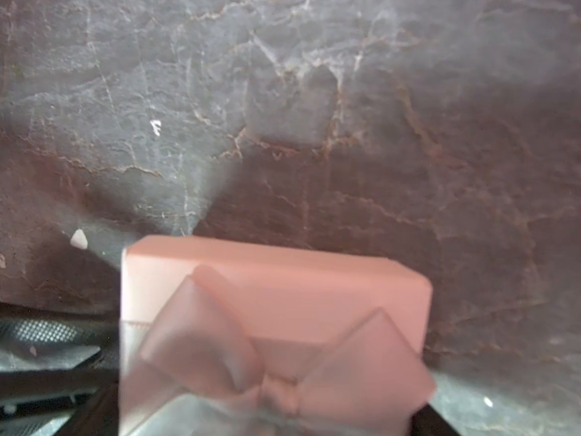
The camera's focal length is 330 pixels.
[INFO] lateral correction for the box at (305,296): Right: 0.5in
